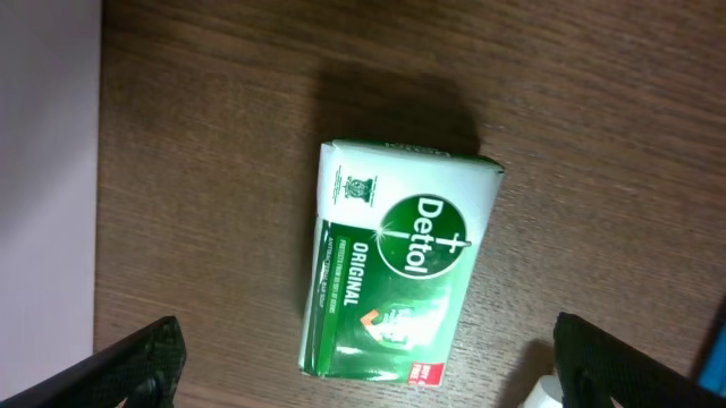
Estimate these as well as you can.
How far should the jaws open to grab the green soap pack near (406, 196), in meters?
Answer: 0.052
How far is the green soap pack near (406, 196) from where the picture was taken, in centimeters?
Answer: 11.2
